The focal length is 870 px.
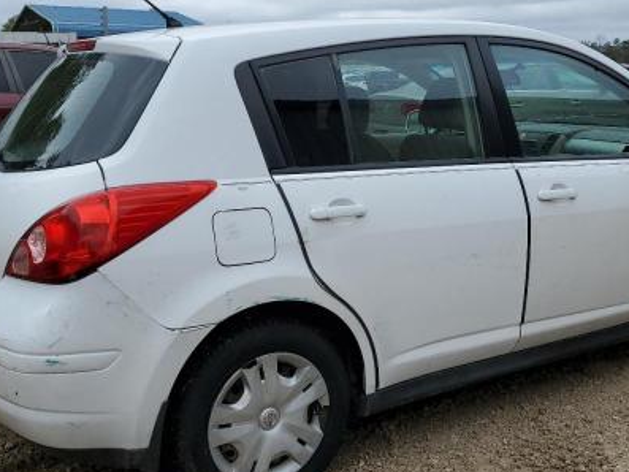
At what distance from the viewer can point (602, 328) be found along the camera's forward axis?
378cm

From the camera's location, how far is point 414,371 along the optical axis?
3181mm

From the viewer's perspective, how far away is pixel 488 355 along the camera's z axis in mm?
3392

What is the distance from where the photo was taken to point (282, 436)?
113 inches

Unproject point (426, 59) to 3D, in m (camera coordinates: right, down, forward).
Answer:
(0.43, -0.68, 3.36)

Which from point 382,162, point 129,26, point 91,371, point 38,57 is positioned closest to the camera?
point 91,371

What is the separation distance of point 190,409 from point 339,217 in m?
0.79

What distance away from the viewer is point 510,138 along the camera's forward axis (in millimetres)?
3426

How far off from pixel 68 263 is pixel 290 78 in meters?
1.00

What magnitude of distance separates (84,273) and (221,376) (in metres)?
0.52

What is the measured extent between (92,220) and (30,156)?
580 millimetres

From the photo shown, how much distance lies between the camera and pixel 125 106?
9.10 ft

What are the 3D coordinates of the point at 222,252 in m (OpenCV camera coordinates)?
(-0.28, 0.05, 2.66)

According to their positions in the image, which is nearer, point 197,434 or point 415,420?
point 197,434

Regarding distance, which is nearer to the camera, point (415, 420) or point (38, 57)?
point (415, 420)

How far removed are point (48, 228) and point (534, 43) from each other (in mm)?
2152

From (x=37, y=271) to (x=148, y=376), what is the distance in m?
0.44

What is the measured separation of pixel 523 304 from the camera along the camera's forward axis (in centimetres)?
340

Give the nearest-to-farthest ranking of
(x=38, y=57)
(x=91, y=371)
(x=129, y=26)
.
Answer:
(x=91, y=371), (x=38, y=57), (x=129, y=26)

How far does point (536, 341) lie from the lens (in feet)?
11.6

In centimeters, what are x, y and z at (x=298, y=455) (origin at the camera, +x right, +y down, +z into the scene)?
(-5, 75, 295)

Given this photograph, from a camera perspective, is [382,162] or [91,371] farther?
[382,162]

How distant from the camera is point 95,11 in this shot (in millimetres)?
35835
